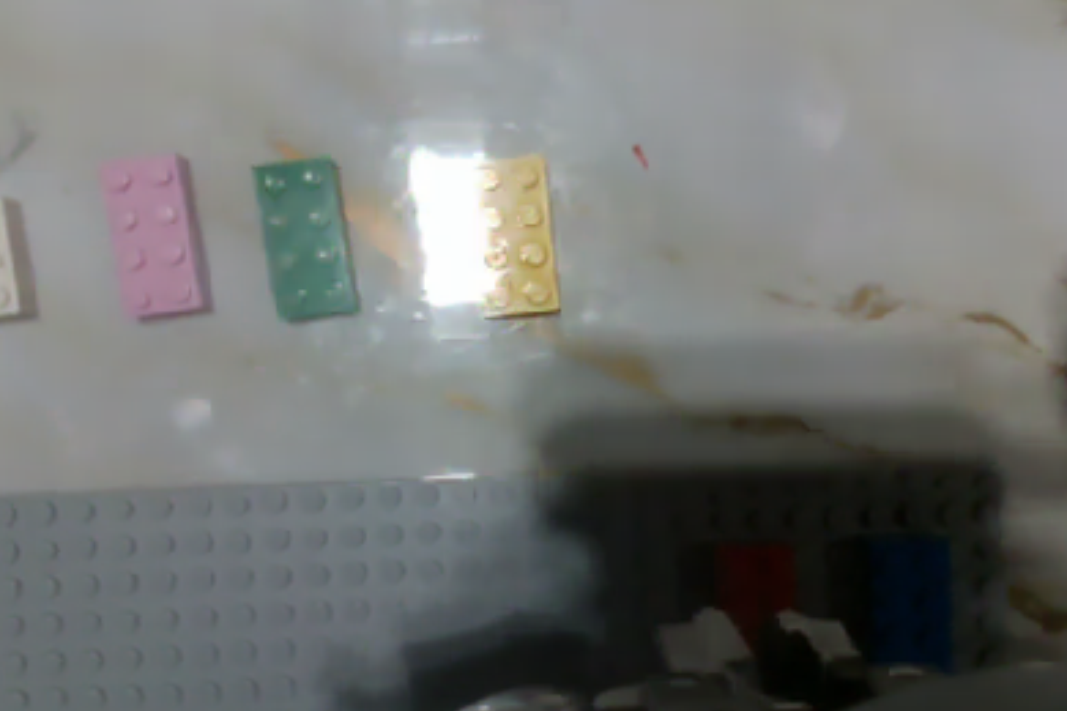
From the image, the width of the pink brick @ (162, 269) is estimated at 1.7 cm.
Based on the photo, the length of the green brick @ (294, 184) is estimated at 3.1 cm.
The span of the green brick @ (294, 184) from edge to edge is 1.6 cm.
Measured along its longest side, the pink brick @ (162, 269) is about 3.1 cm.
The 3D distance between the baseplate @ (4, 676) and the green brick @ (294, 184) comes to 12.1 cm.
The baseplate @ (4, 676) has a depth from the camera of 26.3 cm.
